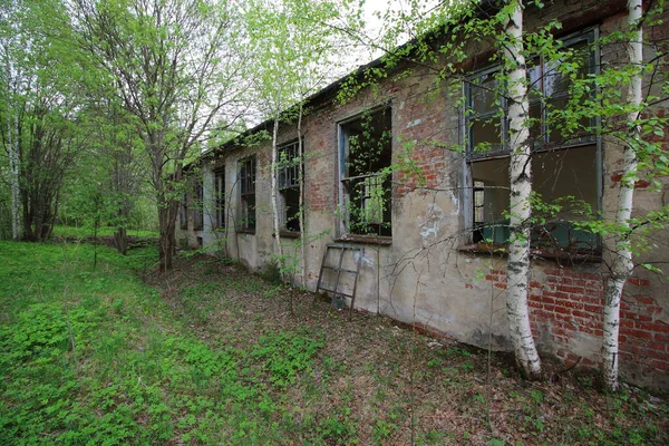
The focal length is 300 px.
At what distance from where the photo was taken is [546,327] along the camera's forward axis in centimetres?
312

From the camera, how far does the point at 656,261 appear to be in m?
2.49

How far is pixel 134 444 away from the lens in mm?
2328

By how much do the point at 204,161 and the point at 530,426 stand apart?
38.3 ft

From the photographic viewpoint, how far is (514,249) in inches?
106

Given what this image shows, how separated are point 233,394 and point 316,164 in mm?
4357

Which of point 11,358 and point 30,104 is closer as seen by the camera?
point 11,358

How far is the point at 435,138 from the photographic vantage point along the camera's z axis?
3.96 metres

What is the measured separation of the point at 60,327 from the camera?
4145 mm

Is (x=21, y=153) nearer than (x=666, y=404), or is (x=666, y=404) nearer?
(x=666, y=404)

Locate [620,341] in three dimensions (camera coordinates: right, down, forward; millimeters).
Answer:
(2614, 1085, 2711)

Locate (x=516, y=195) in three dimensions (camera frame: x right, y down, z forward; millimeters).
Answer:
(1625, -244, 2645)

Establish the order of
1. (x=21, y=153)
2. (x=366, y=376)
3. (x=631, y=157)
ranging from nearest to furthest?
(x=631, y=157) → (x=366, y=376) → (x=21, y=153)

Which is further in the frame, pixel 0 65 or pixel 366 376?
pixel 0 65

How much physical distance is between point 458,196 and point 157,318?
17.1ft

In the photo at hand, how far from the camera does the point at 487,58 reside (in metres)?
3.52

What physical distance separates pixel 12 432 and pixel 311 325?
10.7ft

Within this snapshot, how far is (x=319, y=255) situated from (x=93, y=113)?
1037 cm

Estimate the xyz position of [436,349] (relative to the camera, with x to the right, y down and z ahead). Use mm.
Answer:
(1282, 1591, 3729)

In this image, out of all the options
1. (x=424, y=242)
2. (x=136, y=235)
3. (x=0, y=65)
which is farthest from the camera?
(x=136, y=235)

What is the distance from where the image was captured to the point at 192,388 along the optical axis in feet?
10.2

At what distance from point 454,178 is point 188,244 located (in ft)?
42.8

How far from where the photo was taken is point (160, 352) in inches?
150
